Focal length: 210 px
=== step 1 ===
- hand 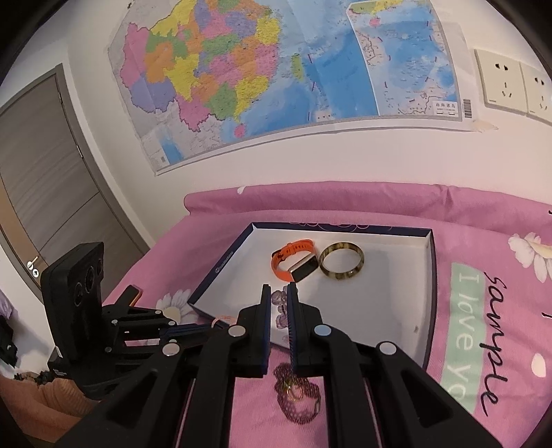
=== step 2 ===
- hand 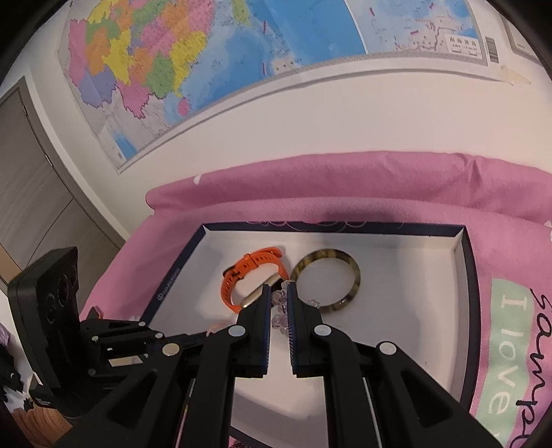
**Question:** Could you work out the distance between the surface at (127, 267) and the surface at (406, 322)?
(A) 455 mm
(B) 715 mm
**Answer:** (A) 455 mm

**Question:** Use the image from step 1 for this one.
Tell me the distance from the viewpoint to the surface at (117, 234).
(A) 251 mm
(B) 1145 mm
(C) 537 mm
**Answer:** (B) 1145 mm

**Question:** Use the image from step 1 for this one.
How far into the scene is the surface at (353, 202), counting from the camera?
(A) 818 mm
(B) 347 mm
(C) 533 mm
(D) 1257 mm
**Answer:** (B) 347 mm

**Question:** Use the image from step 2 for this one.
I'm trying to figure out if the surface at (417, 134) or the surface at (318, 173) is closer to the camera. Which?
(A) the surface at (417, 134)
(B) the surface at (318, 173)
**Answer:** (A) the surface at (417, 134)

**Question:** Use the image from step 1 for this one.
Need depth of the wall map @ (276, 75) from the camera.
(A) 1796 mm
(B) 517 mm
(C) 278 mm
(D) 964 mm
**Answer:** (C) 278 mm

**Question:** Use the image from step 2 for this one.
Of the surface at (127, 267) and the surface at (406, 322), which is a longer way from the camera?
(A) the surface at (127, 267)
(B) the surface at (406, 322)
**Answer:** (A) the surface at (127, 267)

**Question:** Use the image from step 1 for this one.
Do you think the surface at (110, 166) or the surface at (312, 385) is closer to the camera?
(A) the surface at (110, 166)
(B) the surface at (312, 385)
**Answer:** (B) the surface at (312, 385)

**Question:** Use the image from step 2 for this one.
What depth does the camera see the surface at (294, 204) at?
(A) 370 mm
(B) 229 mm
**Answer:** (B) 229 mm

